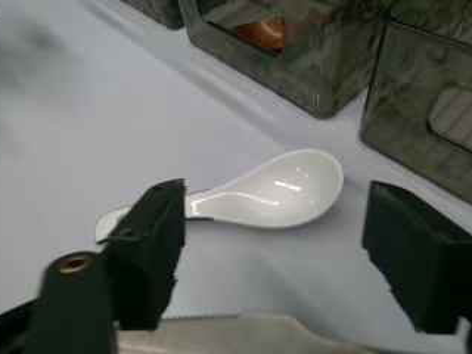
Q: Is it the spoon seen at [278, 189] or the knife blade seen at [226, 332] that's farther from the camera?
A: The spoon is the more distant one.
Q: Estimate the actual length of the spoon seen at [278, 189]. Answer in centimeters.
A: Approximately 6.6 cm.
